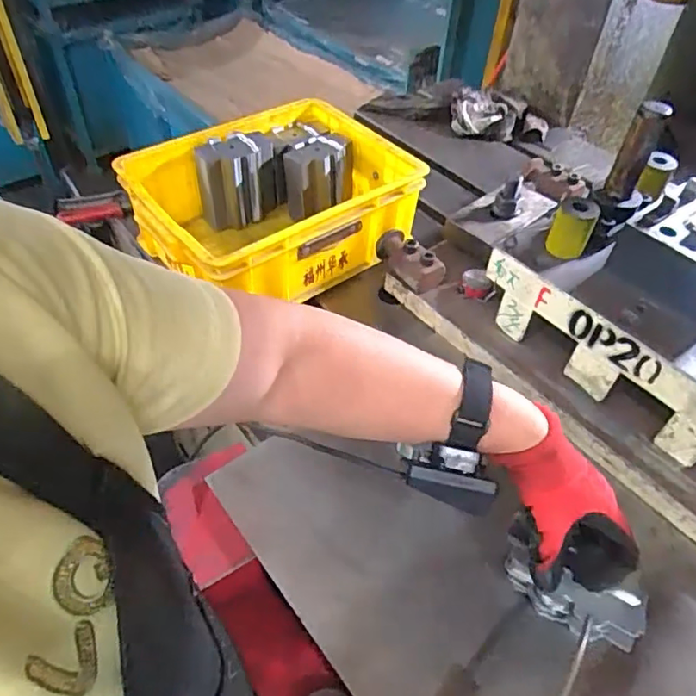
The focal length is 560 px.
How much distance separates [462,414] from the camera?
0.419m

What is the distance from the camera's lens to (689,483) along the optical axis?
0.571 m

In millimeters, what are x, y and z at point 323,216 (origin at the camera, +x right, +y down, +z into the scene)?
(-31, -164, 692)

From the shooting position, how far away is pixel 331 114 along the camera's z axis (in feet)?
3.145

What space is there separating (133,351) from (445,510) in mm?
375

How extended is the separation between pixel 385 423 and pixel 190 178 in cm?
65.0

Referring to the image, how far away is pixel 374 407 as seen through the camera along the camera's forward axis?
0.414 metres

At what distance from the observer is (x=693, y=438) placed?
556 mm

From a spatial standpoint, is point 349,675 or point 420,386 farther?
point 349,675

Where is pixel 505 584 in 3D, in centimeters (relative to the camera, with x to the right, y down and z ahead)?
(14.2, 21.4, 51.7)

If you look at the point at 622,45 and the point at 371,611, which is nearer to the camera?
the point at 371,611

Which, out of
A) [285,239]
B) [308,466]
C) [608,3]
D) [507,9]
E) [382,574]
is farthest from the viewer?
[507,9]

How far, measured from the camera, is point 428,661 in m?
0.480

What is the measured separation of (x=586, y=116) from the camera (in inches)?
50.83

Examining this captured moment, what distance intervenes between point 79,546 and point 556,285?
543mm

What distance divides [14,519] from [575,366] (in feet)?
1.868

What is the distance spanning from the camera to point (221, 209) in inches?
35.55

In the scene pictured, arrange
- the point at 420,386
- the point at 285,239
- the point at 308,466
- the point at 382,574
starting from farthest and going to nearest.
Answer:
the point at 285,239 → the point at 308,466 → the point at 382,574 → the point at 420,386

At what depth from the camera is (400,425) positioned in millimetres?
427

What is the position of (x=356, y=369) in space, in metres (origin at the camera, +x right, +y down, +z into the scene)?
(0.006, 0.016, 0.405)

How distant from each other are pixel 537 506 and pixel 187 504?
34.3 cm

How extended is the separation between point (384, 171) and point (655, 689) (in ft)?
2.298
